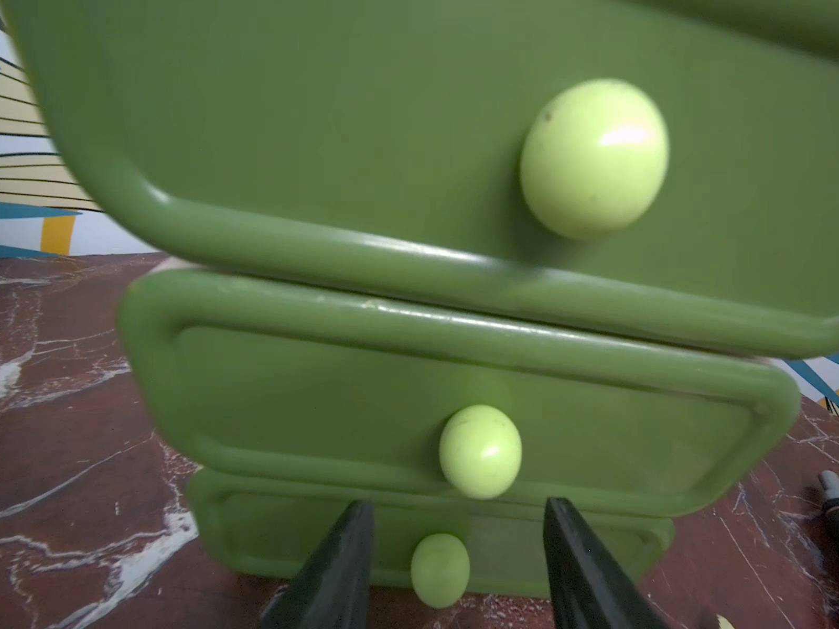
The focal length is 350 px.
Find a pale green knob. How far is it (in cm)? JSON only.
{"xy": [596, 142], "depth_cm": 5.4}
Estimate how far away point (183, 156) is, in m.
0.066
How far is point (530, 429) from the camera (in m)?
0.106
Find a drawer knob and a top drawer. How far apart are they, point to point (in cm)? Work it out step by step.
Drawer knob: pixel (481, 440), depth ≈ 9.2 cm
Top drawer: pixel (299, 140), depth ≈ 6.4 cm
Gap across the image ≈ 7.0 cm
Depth gap = 9.2 - 6.4 = 2.8 cm
Distance = sqrt(gap across the image^2 + depth gap^2) = sqrt(7.0^2 + 2.8^2) = 7.5 cm
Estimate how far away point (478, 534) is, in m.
0.143
